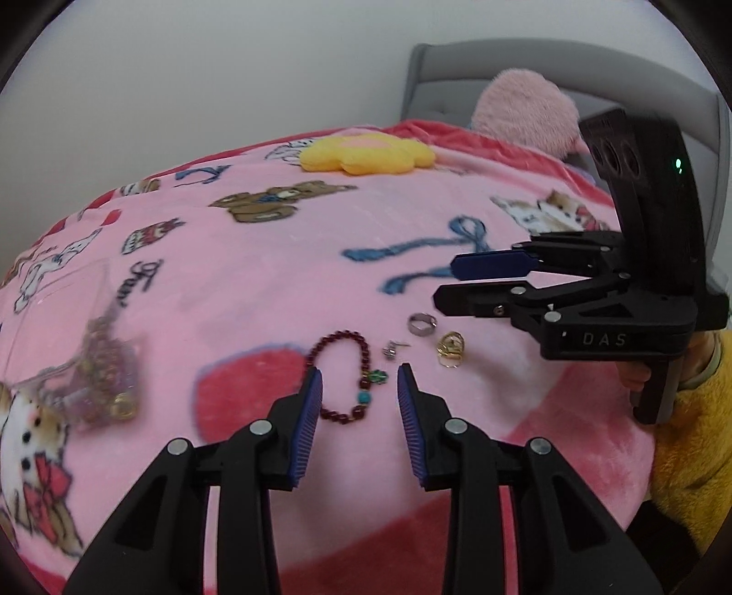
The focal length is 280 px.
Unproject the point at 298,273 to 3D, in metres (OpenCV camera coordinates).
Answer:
(-0.057, -0.030, 0.246)

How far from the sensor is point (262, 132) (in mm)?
1038

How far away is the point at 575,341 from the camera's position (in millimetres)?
85

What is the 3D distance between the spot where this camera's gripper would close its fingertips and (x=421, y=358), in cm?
5.9

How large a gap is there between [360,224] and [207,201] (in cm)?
31.0

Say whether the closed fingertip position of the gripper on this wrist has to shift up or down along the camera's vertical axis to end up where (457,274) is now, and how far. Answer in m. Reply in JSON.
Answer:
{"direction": "up", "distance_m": 0.057}

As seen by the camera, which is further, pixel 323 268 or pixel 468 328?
pixel 323 268

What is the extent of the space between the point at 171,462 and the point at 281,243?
25.9 cm

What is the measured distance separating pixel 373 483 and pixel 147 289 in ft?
0.895

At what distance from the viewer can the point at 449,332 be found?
194 millimetres

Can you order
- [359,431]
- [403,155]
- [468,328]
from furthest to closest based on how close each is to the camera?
1. [403,155]
2. [468,328]
3. [359,431]

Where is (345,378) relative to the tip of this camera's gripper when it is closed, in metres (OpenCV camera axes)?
(-0.010, 0.008, 0.035)

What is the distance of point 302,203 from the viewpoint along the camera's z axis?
38.0 centimetres

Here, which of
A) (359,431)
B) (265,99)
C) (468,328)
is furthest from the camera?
(265,99)

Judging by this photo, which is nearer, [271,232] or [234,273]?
[234,273]

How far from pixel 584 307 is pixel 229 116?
1350 mm

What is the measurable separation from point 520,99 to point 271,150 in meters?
0.830

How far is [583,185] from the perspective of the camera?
1.670 ft

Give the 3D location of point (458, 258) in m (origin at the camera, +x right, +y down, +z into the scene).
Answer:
(0.065, -0.033, 0.180)

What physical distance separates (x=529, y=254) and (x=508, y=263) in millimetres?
15

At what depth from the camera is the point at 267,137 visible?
3.486 feet

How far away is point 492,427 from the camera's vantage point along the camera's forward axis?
13.9cm

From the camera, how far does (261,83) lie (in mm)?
886

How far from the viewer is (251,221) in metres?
0.329

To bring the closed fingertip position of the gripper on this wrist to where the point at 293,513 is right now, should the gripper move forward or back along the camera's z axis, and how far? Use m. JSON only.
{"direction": "back", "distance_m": 0.025}

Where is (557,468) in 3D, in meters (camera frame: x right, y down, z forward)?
(0.050, 0.041, 0.050)
